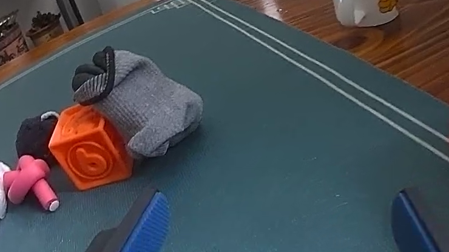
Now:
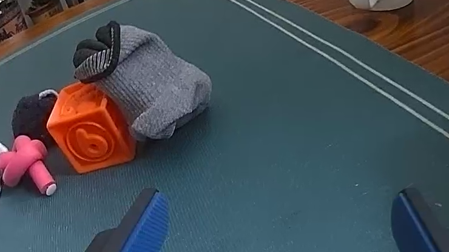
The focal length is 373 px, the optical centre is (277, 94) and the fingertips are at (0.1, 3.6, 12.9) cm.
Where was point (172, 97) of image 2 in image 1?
[165, 117]
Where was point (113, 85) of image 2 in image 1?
[110, 107]
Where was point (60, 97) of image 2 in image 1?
[61, 118]
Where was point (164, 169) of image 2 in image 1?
[160, 184]
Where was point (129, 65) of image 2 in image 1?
[124, 88]
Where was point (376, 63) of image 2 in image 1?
[360, 79]
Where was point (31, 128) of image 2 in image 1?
[34, 148]
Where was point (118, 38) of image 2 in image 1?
[113, 63]
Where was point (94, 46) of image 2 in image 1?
[91, 71]
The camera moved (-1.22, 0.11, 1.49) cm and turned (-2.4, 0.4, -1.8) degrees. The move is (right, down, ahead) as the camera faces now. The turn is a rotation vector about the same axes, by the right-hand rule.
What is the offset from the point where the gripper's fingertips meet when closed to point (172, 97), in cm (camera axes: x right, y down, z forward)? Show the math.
Same point in image 1: (165, 117)
Lens distortion: too large to triangulate
Depth ≈ 24.2 cm
Right of the camera ≈ -7.0 cm
Down from the camera ≈ 0.2 cm
Offset = (right, down, depth) - fingertips = (-7.0, 0.2, 24.2) - (0.1, 3.6, 12.9) = (-7.1, -3.4, 11.3) cm
Would the fingertips close on that exact spot? no
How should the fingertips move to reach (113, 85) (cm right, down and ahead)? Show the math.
Same point in image 1: (110, 107)
Lens distortion: too large to triangulate
Depth ≈ 23.3 cm
Right of the camera ≈ -11.0 cm
Down from the camera ≈ -0.6 cm
Offset = (right, down, depth) - fingertips = (-11.0, -0.6, 23.3) - (0.1, 3.6, 12.9) = (-11.1, -4.2, 10.4) cm
Would the fingertips close on that exact spot? no
